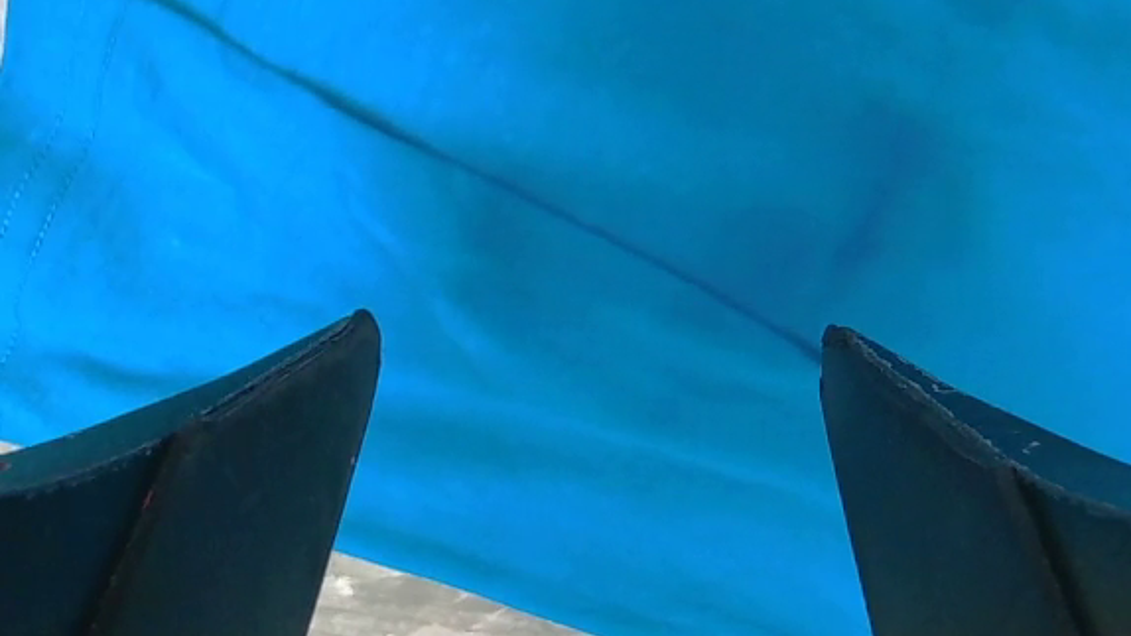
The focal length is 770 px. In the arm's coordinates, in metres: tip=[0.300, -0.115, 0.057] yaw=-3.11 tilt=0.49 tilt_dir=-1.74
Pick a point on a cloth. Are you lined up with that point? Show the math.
Cloth: pixel (623, 79)
Spot straight below the gripper: (586, 247)
Offset right in the image ≈ 0.008 m
Offset up in the image ≈ 0.042 m
Image right, in the arm's axes = (cos(yaw), sin(yaw)) = (cos(-3.11), sin(-3.11)) = (-1.000, -0.032)
Image up, in the arm's axes = (-sin(yaw), cos(yaw)) = (0.032, -1.000)
Move = offset right × image right + offset up × image up = 0.008 × (-1.000, -0.032) + 0.042 × (0.032, -1.000) = (-0.007, -0.042) m
Target = tip + move = (0.300, -0.115) + (-0.007, -0.042) = (0.293, -0.157) m
Length of the move = √((-0.007)² + (-0.042)²) = 0.043 m
Lined up (within 0.02 m)? 0.043 ≥ 0.02, so no
